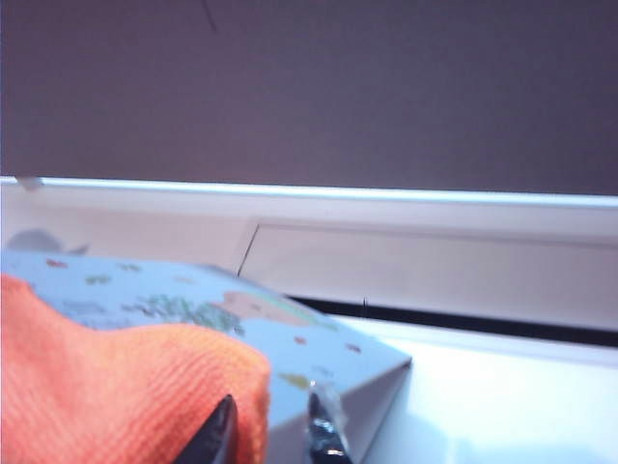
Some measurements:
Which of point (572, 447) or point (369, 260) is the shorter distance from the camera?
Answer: The nearer one is point (572, 447).
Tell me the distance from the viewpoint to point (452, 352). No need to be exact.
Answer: Close to 323 mm.
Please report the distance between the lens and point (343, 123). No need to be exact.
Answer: Its depth is about 372 mm.
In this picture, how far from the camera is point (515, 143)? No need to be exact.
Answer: Roughly 351 mm from the viewpoint.
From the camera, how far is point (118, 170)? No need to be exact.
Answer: I'd estimate 485 mm.
